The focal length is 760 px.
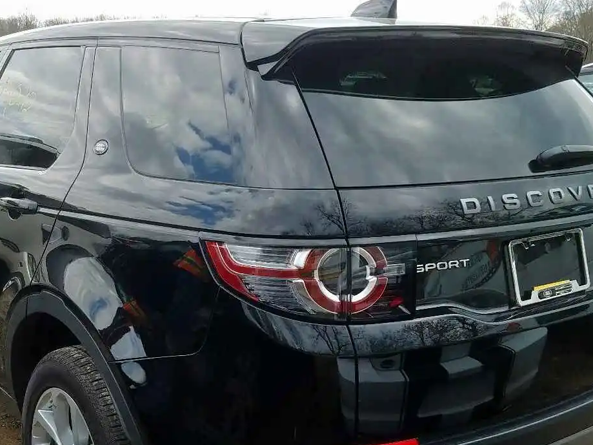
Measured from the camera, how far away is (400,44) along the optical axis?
2139 mm

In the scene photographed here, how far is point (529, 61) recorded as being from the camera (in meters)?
2.52

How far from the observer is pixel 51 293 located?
7.83 feet

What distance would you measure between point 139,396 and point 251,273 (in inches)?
20.3

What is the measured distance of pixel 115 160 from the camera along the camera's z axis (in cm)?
233

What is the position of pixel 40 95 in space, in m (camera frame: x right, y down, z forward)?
(-0.97, -0.48, 2.81)

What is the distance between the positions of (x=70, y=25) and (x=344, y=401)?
6.17 ft

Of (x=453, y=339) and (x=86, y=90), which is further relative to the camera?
(x=86, y=90)

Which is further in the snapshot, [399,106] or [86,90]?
[86,90]

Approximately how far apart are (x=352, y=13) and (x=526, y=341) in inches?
53.5

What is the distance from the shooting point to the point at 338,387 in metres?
1.83

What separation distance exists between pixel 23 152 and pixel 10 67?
529 millimetres

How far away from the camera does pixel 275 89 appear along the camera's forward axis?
2030mm

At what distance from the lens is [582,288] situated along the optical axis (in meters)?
2.24

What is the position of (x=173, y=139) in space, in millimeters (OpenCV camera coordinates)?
(-361, -245, 2205)

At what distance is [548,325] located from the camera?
2116 millimetres

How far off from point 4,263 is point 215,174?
1.09 metres

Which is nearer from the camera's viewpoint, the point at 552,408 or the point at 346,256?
the point at 346,256

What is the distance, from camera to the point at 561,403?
222 cm

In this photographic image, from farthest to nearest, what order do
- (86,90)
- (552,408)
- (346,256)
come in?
(86,90) → (552,408) → (346,256)

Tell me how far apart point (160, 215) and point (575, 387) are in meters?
1.30

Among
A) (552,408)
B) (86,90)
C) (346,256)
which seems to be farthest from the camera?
(86,90)

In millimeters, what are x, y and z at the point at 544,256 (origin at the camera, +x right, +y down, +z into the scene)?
(684, 93, 2147)
